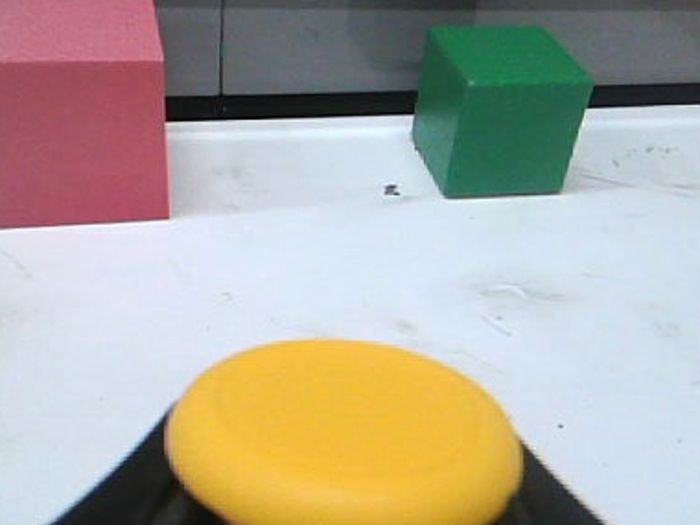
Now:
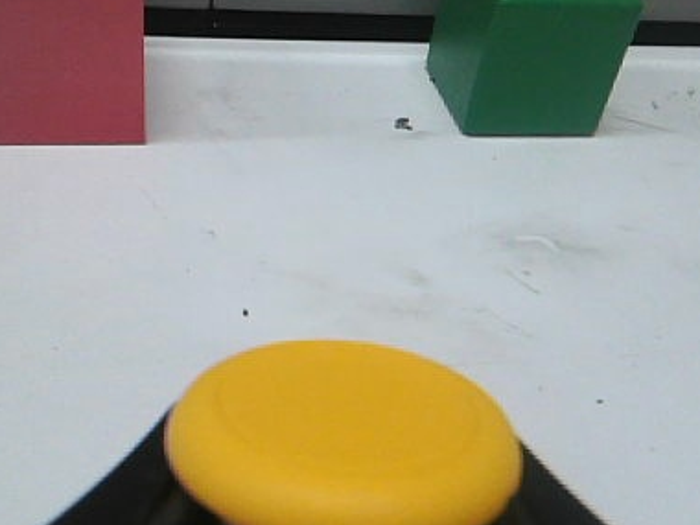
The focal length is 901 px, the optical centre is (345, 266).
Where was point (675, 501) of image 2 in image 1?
[623, 507]
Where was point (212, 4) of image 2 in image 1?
[222, 91]
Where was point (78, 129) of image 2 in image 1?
[111, 210]
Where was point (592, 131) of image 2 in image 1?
[558, 189]
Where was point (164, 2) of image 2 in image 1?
[181, 92]
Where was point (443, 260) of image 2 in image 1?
[426, 310]
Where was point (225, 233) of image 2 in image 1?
[239, 294]
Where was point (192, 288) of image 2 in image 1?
[213, 342]
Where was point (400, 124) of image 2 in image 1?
[389, 190]
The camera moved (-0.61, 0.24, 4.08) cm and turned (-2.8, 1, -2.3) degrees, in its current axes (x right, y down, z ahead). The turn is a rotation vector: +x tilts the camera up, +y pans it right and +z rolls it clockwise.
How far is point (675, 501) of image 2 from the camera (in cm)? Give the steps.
Same point in image 1: (623, 507)
Lens distortion: small
Without the rotation = (623, 507) rotated by (2.8, -1, 2.3) degrees = (594, 470)
Shift in x = 594 - 675 = -81 px
Pixels from centre = 594 - 345 = 249 px
Depth = (focal length · move right - pixels from centre · move ahead) / shift = (901 · (-0.61) - 249 · 4.08) / (-81) = (-549.61 - 1015.92) / (-81) = -1565.53 / (-81) = 19.3 cm
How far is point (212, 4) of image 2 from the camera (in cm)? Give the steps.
Same point in image 1: (222, 91)
Lens distortion: small
Without the rotation = (222, 91) rotated by (2.8, -1, 2.3) degrees = (213, 39)
Shift in y = 39 - 4 = 35 px
Pixels from centre = 39 - 266 = -227 px
Depth = (focal length · move down - pixels from centre · move ahead) / shift = (901 · 0.24 - (-227) · 4.08) / 35 = (216.24 - (-926.16)) / 35 = 1142.4 / 35 = 32.6 cm
